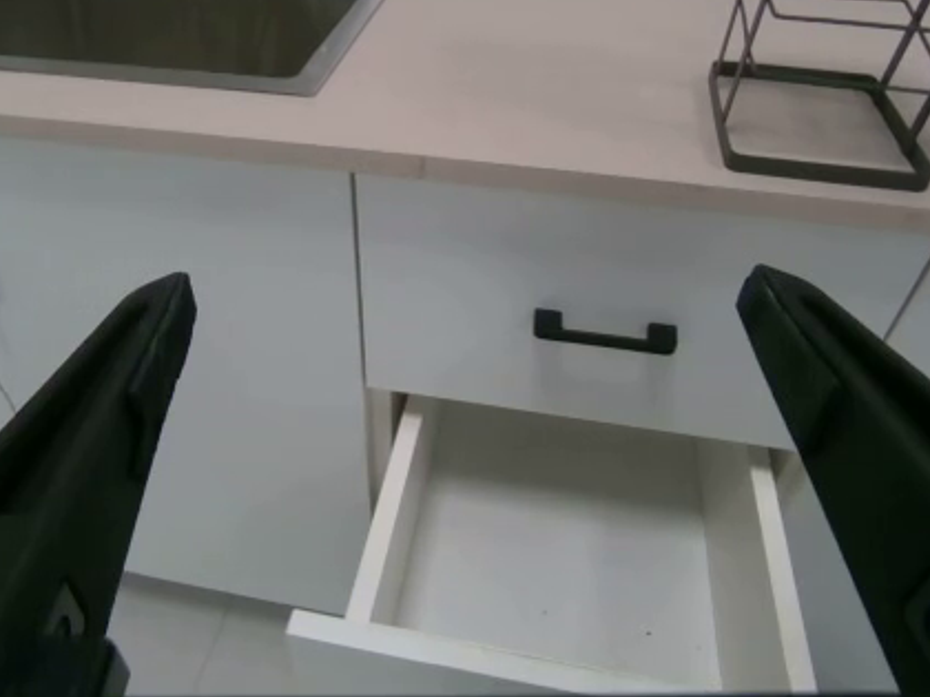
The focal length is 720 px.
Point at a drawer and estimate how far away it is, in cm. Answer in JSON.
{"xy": [579, 569], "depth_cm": 70.3}
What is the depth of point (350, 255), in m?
0.538
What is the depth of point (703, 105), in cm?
52.2
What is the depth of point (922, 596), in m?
0.085
